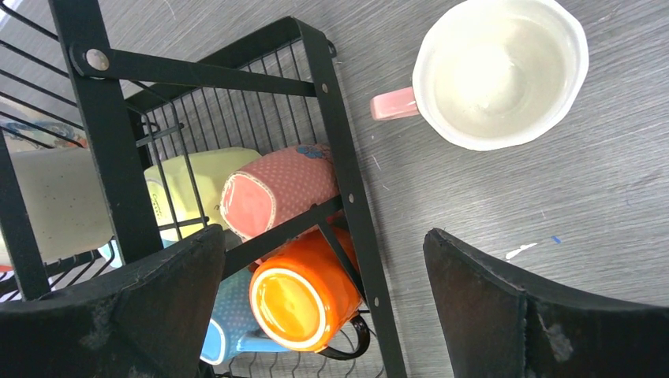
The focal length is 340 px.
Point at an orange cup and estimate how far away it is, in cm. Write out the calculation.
Pixel: (303, 291)
Edges: (267, 334), (352, 282)
Apparent size = sqrt((352 - 267)**2 + (334 - 282)**2) = 100 px
Actual size ~ 8.4 cm
Depth = focal length * actual size / apparent size = 340 * 8.4 / 100 = 28.6 cm
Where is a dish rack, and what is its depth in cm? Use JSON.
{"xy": [158, 108], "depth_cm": 44.6}
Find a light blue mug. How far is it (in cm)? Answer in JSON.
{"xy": [235, 336], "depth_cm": 29.3}
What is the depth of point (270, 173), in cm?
25.4
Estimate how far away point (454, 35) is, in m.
0.188
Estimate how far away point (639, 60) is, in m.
0.237
